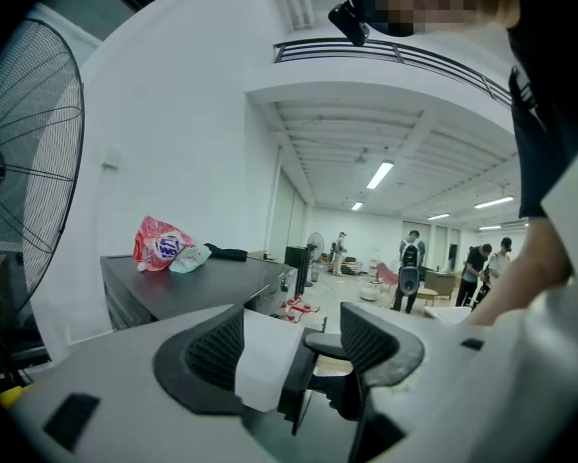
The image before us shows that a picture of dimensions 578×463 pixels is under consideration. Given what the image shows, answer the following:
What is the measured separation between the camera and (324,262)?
4840mm

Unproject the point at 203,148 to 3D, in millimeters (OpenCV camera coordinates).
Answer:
(-668, -638, 984)

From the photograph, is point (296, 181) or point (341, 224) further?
point (341, 224)

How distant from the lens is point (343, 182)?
393.8 cm

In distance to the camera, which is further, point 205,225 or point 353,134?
point 353,134

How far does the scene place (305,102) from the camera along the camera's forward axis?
5.237ft

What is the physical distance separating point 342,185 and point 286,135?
2.480 m

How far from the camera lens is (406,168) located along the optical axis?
7.933 feet

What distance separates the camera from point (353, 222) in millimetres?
4761

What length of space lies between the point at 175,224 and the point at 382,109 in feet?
8.217

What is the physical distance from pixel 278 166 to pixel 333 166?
1.510 meters

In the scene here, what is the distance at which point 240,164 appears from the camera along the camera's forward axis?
1485 mm

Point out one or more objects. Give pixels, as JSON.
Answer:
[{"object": "white drawer", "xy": [267, 357]}]

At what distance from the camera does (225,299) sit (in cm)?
30.6

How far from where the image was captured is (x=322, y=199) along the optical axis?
4.766 m

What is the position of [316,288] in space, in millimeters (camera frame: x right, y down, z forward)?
(668, 1376, 3452)

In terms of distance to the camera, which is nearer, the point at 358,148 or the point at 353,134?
the point at 353,134

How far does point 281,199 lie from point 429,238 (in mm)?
5276
